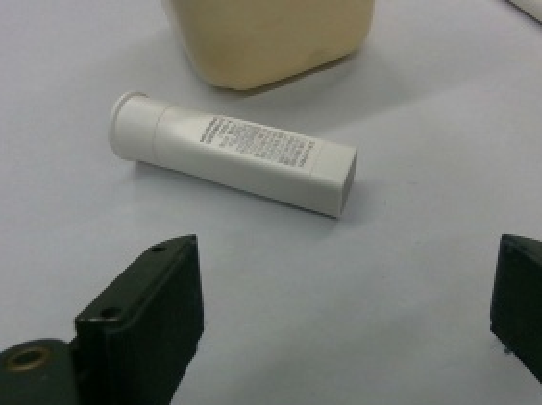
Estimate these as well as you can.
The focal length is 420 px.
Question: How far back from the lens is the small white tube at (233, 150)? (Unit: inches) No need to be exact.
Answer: 6 in

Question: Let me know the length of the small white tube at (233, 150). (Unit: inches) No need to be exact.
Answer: 4 in

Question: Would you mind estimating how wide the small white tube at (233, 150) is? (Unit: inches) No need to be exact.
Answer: 1 in

